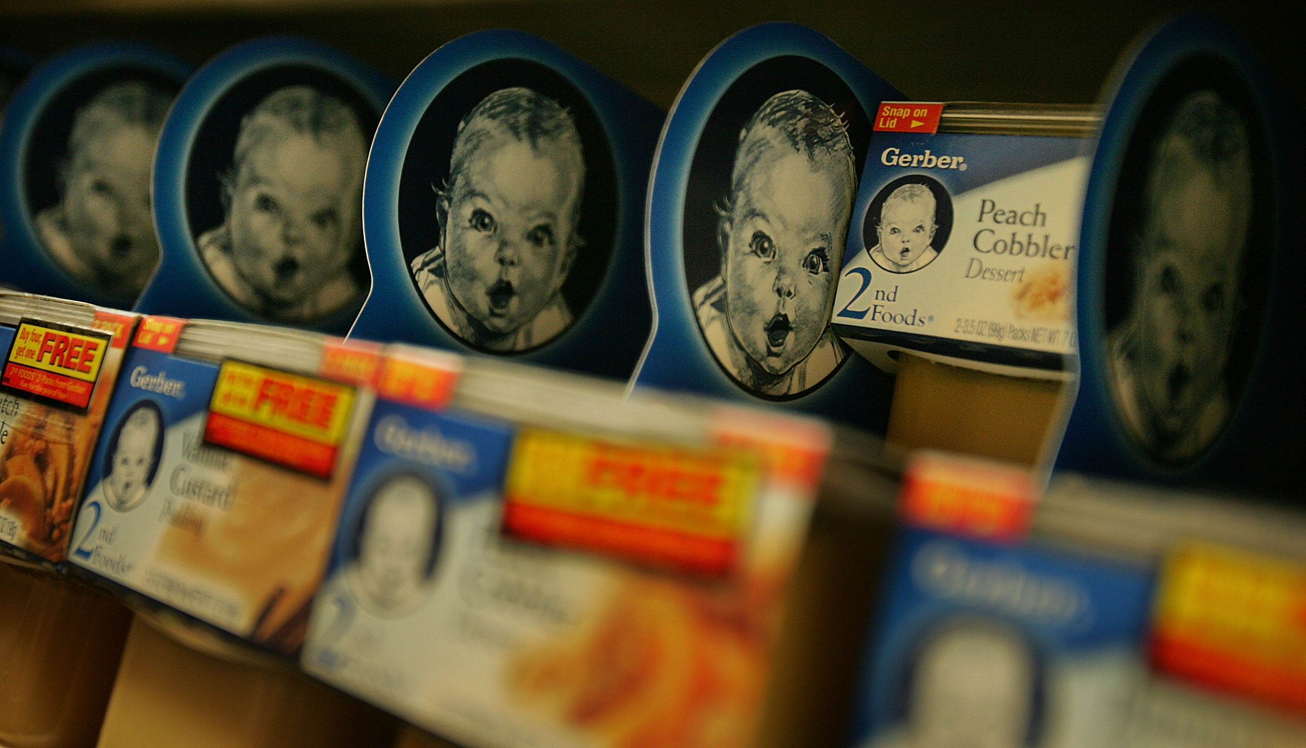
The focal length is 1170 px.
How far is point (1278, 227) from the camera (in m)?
0.28
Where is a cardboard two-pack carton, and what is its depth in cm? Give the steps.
Location: (225, 471)
Edges: (178, 610), (274, 328)
Apparent size = sqrt((274 - 178)^2 + (610 - 328)^2) = 298 px
Real size: about 6.5 cm
Distance = focal length * real size / apparent size = 1170 * 6.5 / 298 = 25.5 cm
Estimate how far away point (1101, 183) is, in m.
0.23
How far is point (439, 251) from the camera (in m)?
0.33
